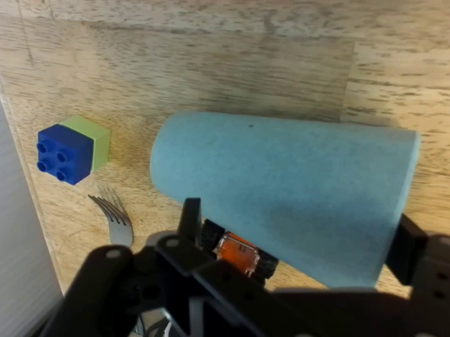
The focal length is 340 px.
Swinging the camera left or right would put the blue-green block @ (67, 152) closer to the centre of view. Which is it?

Left

If a box is put right beside the orange toy car on its left-hand side in the picture, is it horizontally closer to the blue-green block @ (67, 152) than the orange toy car is?

Yes

Turn the image a quarter turn counterclockwise. Which of the blue-green block @ (67, 152) or the orange toy car would then be further left?

The blue-green block

